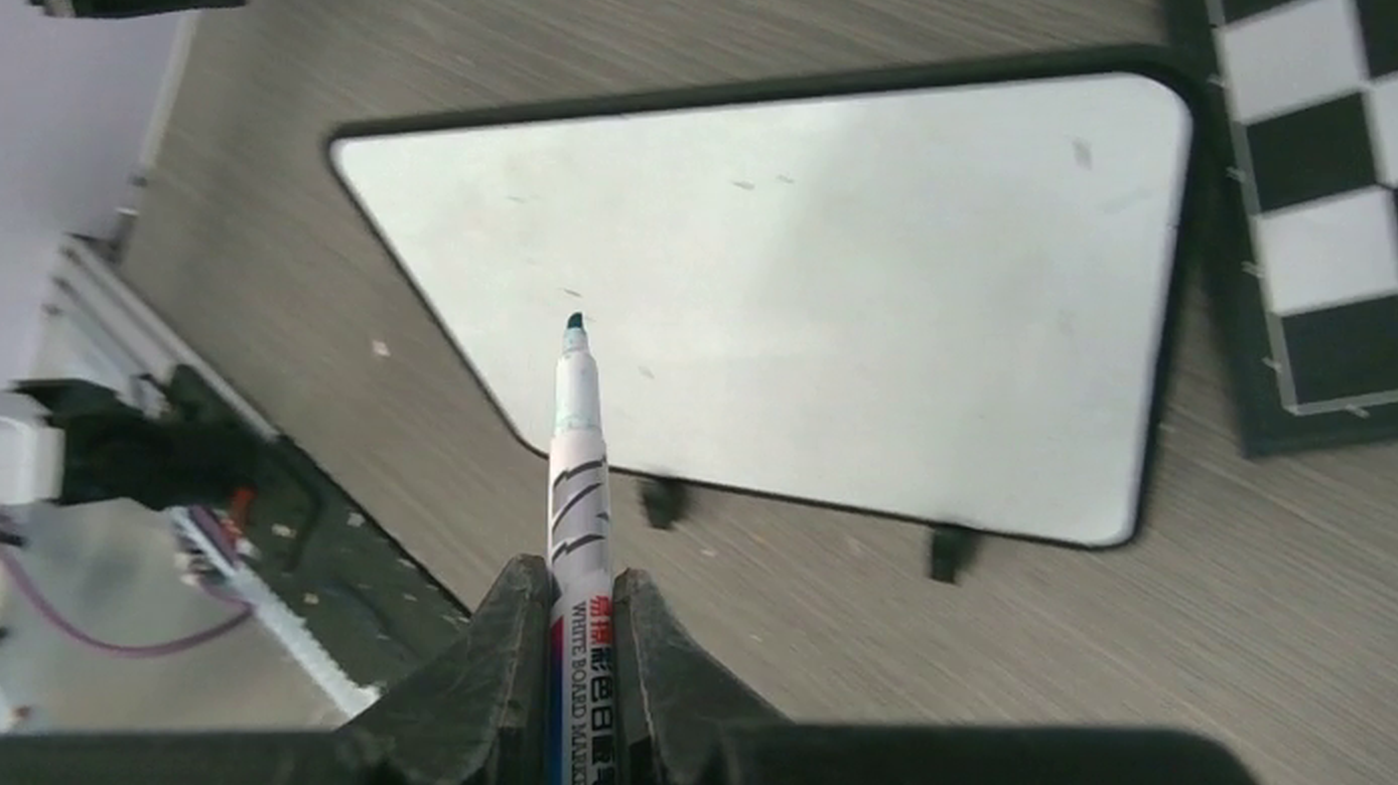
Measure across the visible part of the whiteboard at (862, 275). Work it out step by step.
Actual size ≈ 29.0 cm
Edges: (362, 206), (1166, 317)
Size in the image = √((1166 − 362)² + (317 − 206)²) = 812 px
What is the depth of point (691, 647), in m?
0.103
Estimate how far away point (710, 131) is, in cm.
25.6
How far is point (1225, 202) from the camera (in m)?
0.317
